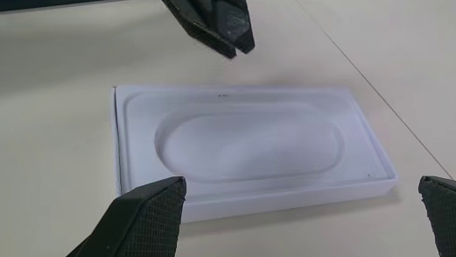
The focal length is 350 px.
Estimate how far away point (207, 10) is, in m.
0.167
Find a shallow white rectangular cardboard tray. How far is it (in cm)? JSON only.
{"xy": [253, 149], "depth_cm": 23.0}
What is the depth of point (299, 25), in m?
0.365
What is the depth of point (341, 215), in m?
0.220
